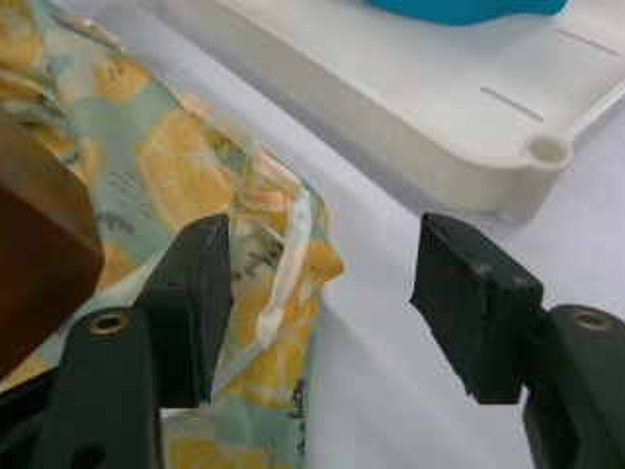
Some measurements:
1. From where this photo was taken, how far away is the spot at pixel (122,255)?
10.7 cm.
2. how far is it the spot at pixel (165,262) to the spot at pixel (122,255)
3.5 cm.
3. The spot at pixel (227,442) vs the spot at pixel (518,204): is the first one nearer the camera? (Y/N)
Y.
4. From the camera's viewpoint, is the spot at pixel (165,262) closer in than the spot at pixel (446,71)? (Y/N)
Y.
5. What distance is the spot at pixel (200,243) from the camera at?
8.7 cm.
6. How far is it from the spot at pixel (518,204) over to the spot at pixel (446,71)?
10.0 cm.
